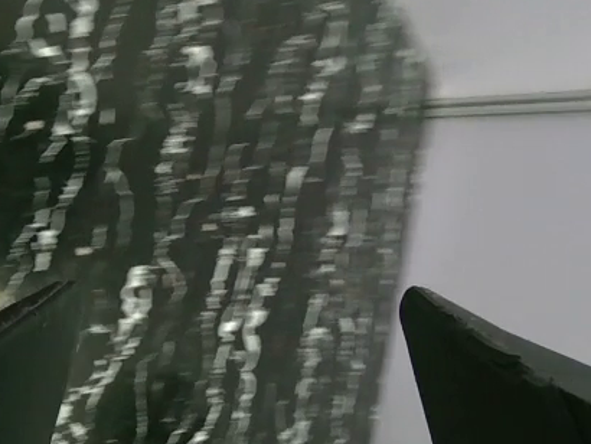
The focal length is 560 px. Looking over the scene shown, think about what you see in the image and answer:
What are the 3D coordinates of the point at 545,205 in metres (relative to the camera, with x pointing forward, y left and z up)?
(0.940, -0.402, 0.027)

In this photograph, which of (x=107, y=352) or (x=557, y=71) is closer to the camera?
(x=107, y=352)

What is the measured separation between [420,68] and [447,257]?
0.320 meters

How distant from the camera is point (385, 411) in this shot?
0.913 m

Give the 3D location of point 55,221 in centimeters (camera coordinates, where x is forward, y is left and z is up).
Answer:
(35.3, 15.6, 0.0)

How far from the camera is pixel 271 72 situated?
22.25 inches

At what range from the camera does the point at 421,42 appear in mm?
919

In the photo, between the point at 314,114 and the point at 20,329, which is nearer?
the point at 20,329

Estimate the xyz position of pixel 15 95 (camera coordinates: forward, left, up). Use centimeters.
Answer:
(32.3, 16.8, 7.6)

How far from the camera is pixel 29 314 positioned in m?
0.111

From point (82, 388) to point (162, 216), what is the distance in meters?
0.141

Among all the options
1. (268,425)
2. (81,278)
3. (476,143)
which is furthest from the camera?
(476,143)

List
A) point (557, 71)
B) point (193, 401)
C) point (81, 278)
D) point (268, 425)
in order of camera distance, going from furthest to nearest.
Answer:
point (557, 71)
point (268, 425)
point (193, 401)
point (81, 278)

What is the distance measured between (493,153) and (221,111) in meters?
0.651

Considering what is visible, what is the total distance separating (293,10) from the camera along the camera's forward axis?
595 millimetres

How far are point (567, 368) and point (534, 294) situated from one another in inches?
34.36

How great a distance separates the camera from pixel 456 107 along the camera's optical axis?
1.051m

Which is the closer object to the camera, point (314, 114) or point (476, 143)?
point (314, 114)

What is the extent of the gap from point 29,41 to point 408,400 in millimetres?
779

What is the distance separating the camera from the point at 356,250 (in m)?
0.772

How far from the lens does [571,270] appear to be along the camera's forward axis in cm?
89.1

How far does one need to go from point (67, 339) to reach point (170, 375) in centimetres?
34.1

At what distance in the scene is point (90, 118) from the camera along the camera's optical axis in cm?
37.2
